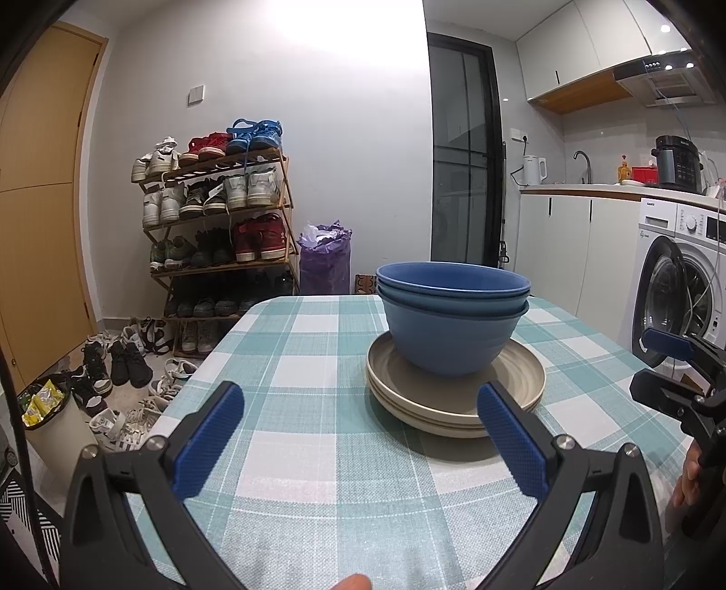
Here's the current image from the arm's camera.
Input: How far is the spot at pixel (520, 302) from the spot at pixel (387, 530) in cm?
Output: 21.4 centimetres
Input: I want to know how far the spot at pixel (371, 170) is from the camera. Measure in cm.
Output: 117.5 centimetres
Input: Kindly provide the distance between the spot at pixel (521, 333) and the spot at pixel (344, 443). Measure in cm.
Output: 36.7 centimetres
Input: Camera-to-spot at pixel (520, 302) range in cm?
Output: 22.2 centimetres
